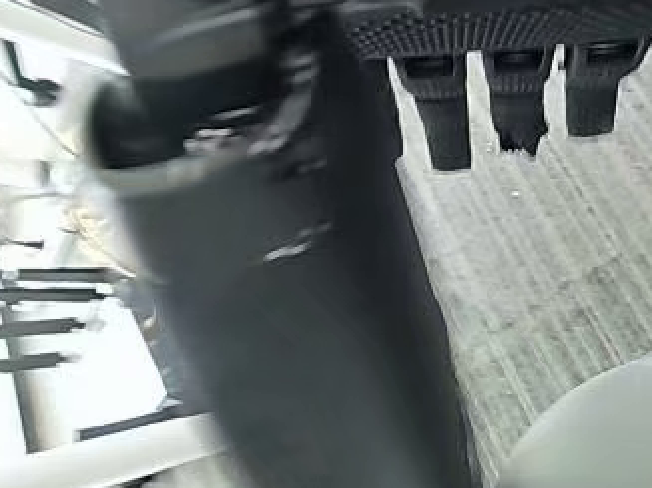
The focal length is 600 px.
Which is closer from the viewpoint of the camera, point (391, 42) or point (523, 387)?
point (391, 42)

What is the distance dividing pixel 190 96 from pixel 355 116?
0.057 ft

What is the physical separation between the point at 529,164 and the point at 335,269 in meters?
0.676

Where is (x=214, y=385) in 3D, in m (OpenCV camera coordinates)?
(-0.014, 0.018, 0.084)

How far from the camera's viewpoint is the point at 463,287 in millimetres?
755

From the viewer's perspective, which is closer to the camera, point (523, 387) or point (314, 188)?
point (314, 188)

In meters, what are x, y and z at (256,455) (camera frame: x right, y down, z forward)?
(-0.009, 0.030, 0.091)

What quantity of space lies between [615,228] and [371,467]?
24.05 inches

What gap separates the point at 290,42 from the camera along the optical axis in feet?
0.204

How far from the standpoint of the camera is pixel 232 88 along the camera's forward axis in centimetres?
6.5

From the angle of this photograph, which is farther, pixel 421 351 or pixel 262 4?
pixel 421 351

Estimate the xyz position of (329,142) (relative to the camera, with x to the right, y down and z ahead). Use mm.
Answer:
(1, -11, 67)

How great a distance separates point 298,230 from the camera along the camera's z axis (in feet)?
0.230

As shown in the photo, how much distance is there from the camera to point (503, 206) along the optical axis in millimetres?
719

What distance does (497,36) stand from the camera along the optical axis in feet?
0.232

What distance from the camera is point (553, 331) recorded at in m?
0.668

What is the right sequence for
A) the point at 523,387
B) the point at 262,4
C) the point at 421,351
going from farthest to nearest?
the point at 523,387, the point at 421,351, the point at 262,4

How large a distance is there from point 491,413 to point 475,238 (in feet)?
0.705

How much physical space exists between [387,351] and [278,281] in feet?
0.064

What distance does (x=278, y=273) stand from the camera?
7.3 centimetres

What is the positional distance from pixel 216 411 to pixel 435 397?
3.2 centimetres

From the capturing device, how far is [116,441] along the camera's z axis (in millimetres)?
862

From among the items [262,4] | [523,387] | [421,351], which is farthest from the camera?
[523,387]
